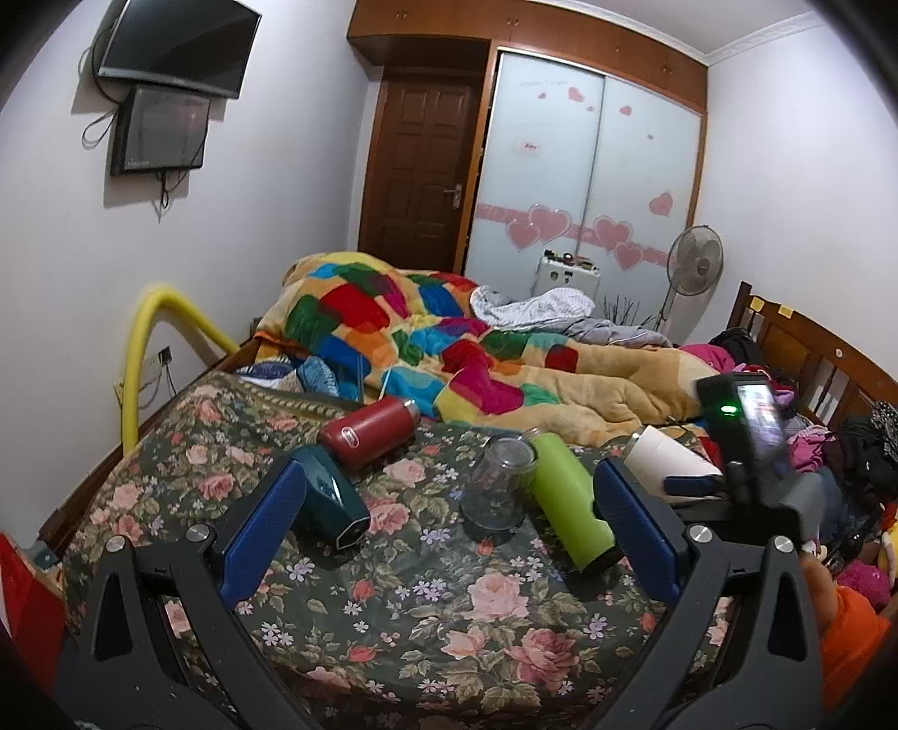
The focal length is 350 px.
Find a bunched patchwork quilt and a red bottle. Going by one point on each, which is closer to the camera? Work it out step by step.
Bunched patchwork quilt: at (449, 342), depth: about 88.0 cm
Red bottle: at (368, 429), depth: about 36.7 cm
Depths: 36.7 < 88.0
Answer: red bottle
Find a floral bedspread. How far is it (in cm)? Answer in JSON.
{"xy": [426, 612], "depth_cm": 23.7}
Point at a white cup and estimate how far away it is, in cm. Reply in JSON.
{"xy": [667, 458], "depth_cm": 33.1}
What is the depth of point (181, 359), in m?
1.11
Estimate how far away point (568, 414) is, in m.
0.66
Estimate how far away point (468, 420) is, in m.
0.62
